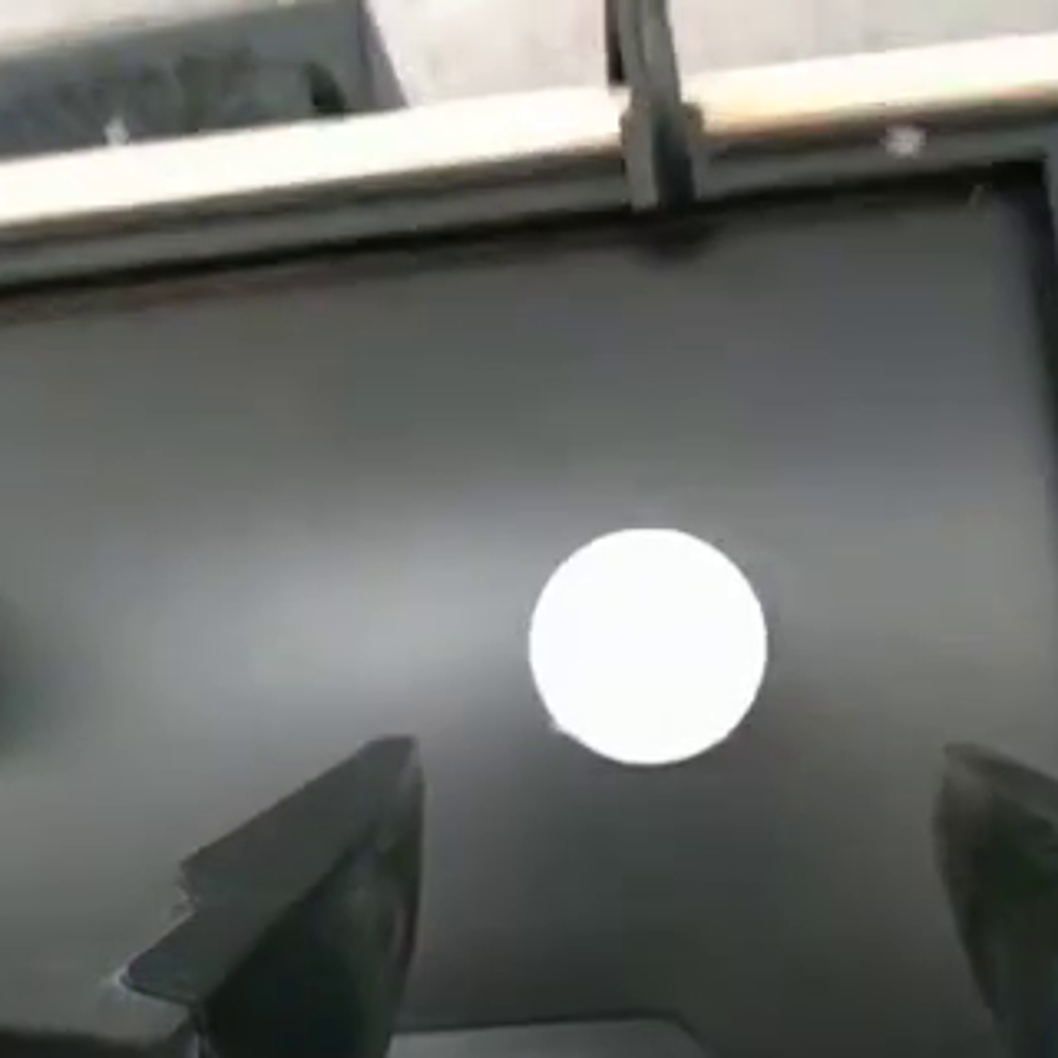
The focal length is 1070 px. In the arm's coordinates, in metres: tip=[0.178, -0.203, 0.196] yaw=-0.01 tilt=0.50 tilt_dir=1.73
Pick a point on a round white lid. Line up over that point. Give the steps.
Round white lid: at (649, 646)
Spot straight below the gripper: (683, 761)
Error right in the image ≈ -0.006 m
Error up in the image ≈ 0.023 m
Image right, in the arm's axes = (cos(yaw), sin(yaw)) = (cos(-0.01), sin(-0.01)) = (1.000, -0.010)
Image up, in the arm's axes = (-sin(yaw), cos(yaw)) = (0.010, 1.000)
Move = error right * image right + error up * image up = -0.006 * (1.000, -0.010) + 0.023 * (0.010, 1.000) = (-0.006, 0.023) m
Target = tip + move = (0.178, -0.203) + (-0.006, 0.023) = (0.172, -0.180) m
Length of the move = sqrt((-0.006)^2 + 0.023^2) = 0.024 m
Lined up to begin with (within 0.02 m)? 0.024 >= 0.02, so no
